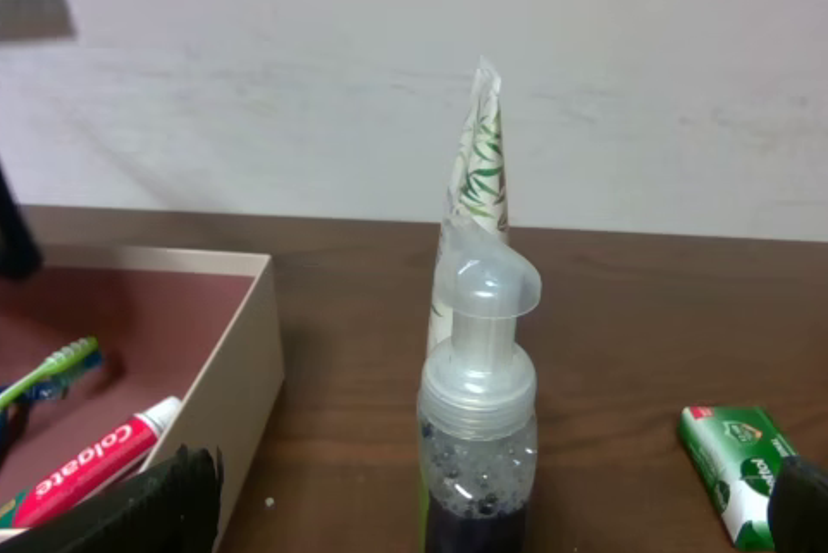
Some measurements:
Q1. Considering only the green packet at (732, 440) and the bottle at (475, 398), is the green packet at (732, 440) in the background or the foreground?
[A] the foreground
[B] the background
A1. [B]

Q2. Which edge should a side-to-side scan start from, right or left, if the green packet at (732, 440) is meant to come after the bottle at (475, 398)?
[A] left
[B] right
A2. [A]

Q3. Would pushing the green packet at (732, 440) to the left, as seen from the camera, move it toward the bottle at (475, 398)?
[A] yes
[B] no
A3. [A]

